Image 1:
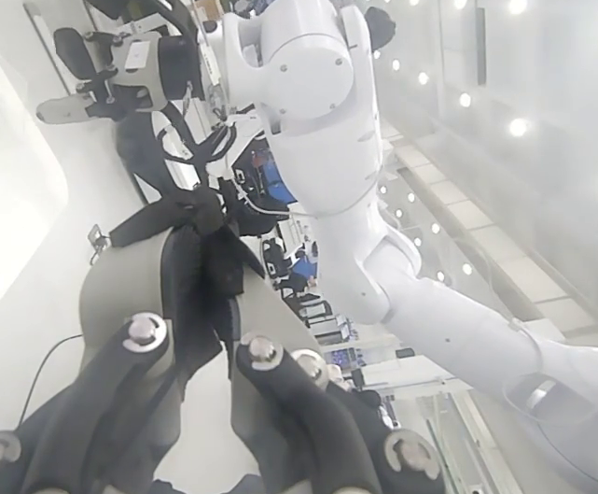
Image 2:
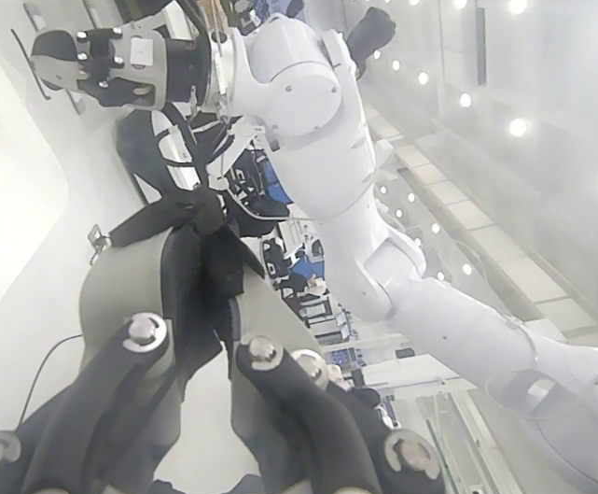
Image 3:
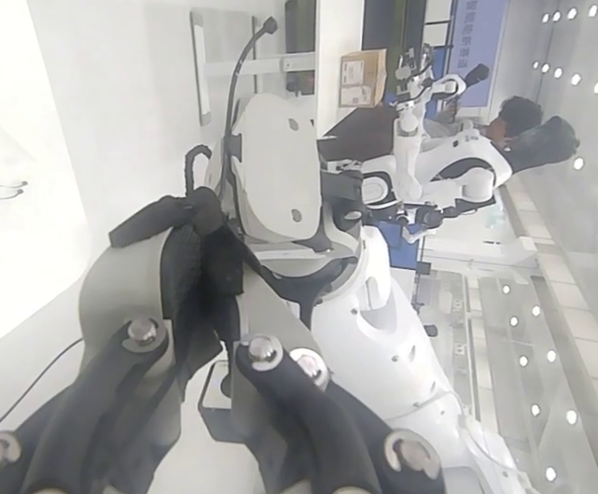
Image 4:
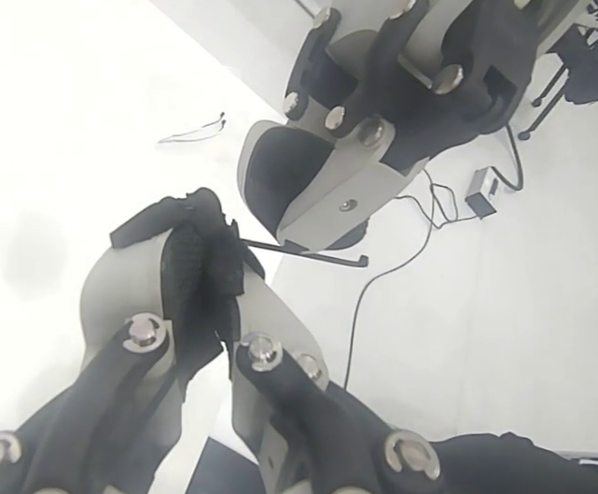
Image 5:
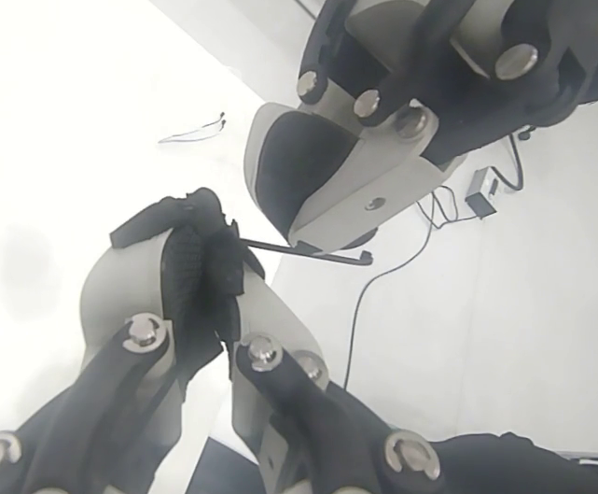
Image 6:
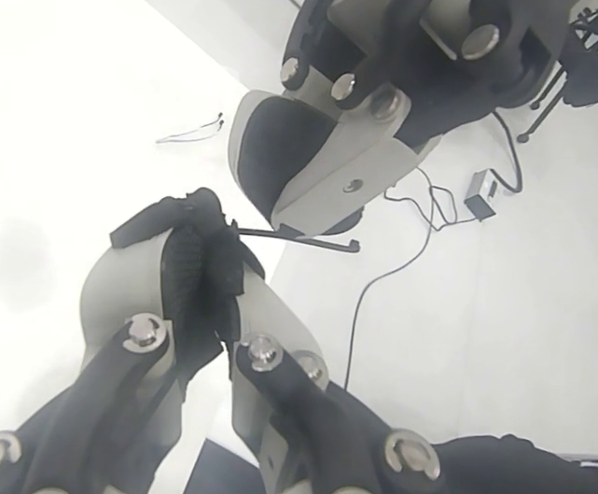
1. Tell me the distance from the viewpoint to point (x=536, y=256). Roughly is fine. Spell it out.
eight feet
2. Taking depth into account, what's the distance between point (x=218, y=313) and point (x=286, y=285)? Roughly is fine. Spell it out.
four feet
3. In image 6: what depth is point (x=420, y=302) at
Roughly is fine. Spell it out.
six feet
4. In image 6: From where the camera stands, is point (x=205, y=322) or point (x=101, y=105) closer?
point (x=205, y=322)
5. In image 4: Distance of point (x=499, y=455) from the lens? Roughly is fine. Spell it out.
three feet
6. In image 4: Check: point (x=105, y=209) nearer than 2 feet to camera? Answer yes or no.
yes
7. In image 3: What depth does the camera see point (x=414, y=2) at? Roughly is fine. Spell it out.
ten feet
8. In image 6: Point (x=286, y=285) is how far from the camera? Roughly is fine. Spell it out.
four feet
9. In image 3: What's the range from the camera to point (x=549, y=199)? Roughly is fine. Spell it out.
twenty-three feet
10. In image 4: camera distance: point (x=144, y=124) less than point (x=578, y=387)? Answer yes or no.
yes
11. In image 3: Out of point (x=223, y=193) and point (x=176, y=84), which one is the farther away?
point (x=176, y=84)
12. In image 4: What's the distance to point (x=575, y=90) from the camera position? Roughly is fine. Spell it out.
nine feet
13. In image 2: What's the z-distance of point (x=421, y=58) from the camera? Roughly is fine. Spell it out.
twenty-two feet
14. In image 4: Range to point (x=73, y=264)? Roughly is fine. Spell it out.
one foot
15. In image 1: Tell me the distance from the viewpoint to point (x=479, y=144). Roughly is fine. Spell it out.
twenty-one feet
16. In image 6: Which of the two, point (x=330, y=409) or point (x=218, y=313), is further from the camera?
point (x=218, y=313)
